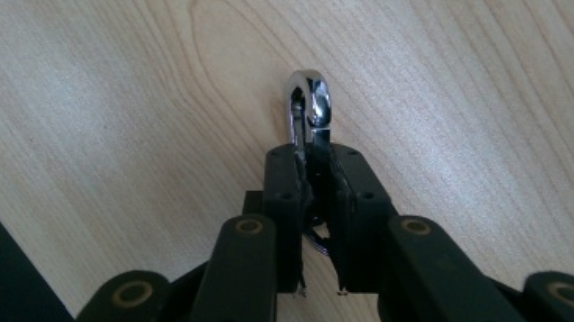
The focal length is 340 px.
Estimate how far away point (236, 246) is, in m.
0.063
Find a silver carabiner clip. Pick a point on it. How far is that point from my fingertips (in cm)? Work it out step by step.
Where the fingertips would meet: at (309, 172), depth ≈ 11.2 cm
Silver carabiner clip: at (307, 85), depth ≈ 8.1 cm
Forward = object depth − fingertip depth = 8.1 − 11.2 = -3.1 cm
Right of the fingertips ≈ -0.3 cm
Down from the fingertips ≈ -2.3 cm
Straight-line distance = √(forward² + right² + down²) = √((-3.1)² + (-0.3)² + (-2.3)²) = 3.9 cm
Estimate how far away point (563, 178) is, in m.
0.115
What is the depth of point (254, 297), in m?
0.051
